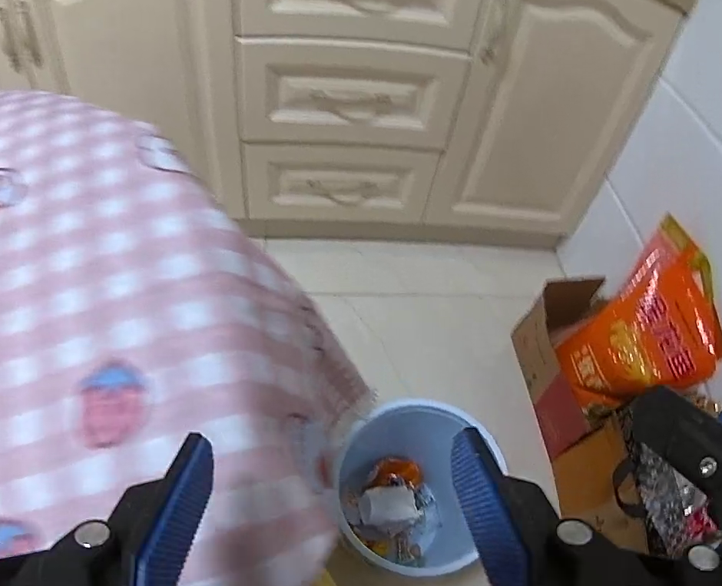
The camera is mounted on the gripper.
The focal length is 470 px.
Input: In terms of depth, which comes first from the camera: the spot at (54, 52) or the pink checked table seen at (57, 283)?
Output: the pink checked table seen at (57, 283)
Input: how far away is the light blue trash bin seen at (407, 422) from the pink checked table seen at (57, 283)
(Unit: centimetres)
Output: 58.0 cm
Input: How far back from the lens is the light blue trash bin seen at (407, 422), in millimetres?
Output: 678 mm
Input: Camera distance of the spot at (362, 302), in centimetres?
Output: 105.9 cm
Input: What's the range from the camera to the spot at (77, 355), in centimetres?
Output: 15.0 cm
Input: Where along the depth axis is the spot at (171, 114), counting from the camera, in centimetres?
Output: 79.7 cm
